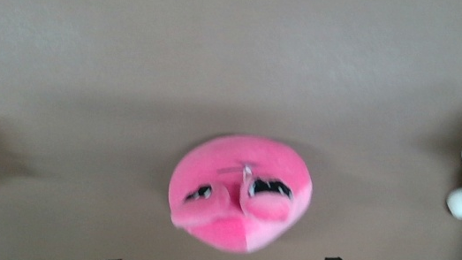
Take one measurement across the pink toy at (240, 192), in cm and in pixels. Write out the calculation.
True size ≈ 14.7 cm
Edge pixels: (240, 135), (240, 252)
Apparent size = 252 - 135 = 117 px
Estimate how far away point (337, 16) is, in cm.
47.2
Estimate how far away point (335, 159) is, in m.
0.506
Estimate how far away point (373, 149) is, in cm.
49.8
